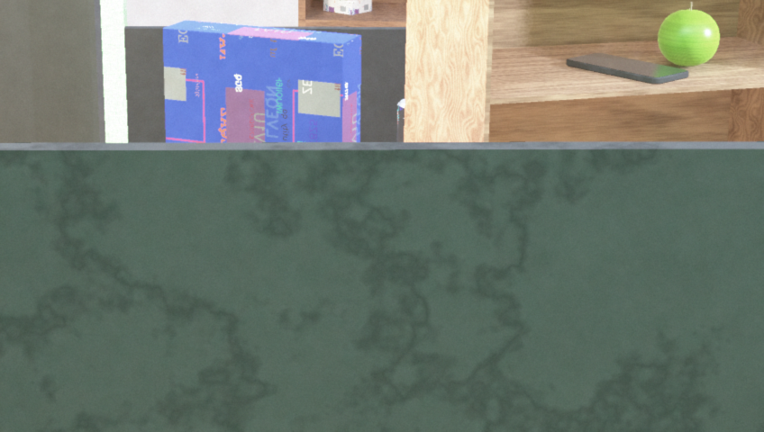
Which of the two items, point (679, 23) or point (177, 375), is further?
point (679, 23)

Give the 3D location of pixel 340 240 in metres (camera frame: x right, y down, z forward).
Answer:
(-0.029, 0.017, 1.065)

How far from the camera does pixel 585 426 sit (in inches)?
44.17

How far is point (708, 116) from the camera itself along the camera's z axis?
81.67 inches

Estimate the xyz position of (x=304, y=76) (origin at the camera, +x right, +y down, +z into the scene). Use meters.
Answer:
(-0.083, -0.149, 1.619)

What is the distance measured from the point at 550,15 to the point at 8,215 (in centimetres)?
105.9

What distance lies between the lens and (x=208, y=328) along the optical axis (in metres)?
1.08

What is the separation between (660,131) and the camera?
205.7 centimetres

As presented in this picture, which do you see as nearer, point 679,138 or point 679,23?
point 679,23

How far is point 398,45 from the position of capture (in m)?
2.47

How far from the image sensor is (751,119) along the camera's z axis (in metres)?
2.03

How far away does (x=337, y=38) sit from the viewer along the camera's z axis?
1.62 metres

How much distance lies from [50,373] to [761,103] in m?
1.21

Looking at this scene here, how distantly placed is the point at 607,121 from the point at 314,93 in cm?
55.0

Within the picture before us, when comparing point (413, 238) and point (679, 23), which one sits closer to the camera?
point (413, 238)

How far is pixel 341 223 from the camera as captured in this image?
1.06 metres

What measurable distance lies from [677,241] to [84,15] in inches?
101.21
